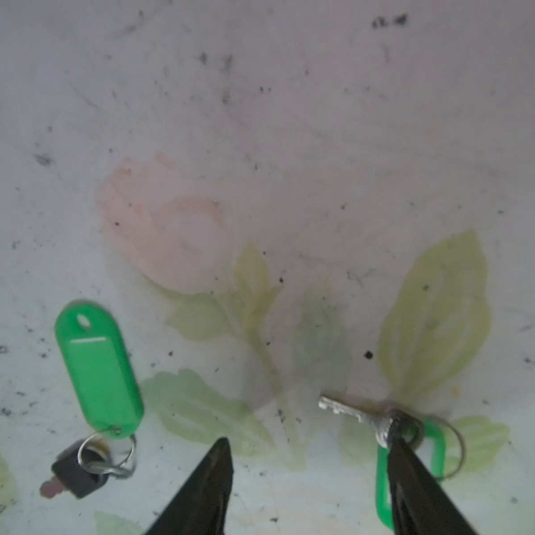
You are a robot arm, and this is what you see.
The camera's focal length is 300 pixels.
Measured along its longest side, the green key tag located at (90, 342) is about 4.9 centimetres.
